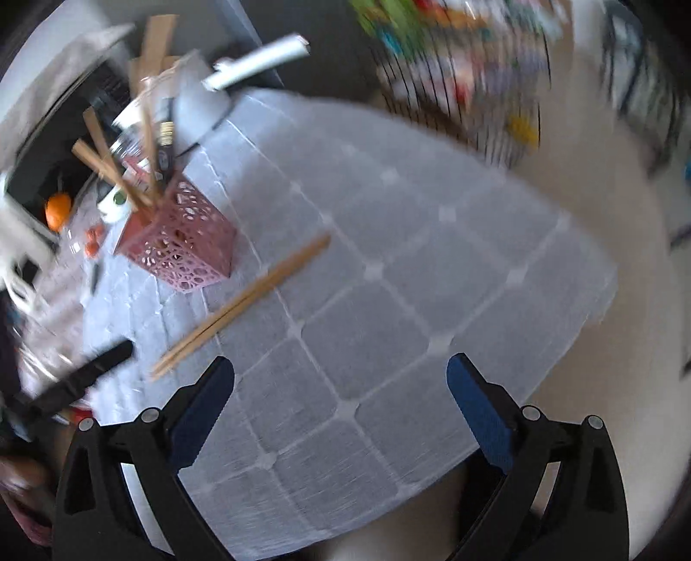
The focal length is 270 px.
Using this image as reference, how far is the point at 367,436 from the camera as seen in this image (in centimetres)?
14.8

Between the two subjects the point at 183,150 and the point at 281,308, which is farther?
the point at 183,150

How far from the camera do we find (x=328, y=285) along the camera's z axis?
0.662ft

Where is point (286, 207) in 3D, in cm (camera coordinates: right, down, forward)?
(-5.5, -7.9, 25.7)

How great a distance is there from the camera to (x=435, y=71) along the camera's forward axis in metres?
0.31

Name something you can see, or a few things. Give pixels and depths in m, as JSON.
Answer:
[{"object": "holder", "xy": [181, 248], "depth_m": 0.193}]

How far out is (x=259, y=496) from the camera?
14.8 centimetres

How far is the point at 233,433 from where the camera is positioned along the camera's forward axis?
0.18 m

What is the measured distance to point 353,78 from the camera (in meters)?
0.71

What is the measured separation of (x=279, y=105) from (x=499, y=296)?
43.9 centimetres

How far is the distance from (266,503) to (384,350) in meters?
0.15

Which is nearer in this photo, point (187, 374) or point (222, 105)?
point (187, 374)

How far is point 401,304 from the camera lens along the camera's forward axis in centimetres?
17.6

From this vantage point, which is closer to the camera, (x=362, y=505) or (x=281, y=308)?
(x=362, y=505)

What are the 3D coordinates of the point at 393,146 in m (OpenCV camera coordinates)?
(0.053, -0.140, 0.240)

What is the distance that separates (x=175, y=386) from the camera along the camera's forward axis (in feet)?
0.71

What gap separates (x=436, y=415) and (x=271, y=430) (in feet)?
0.38

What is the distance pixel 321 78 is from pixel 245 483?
2.860ft
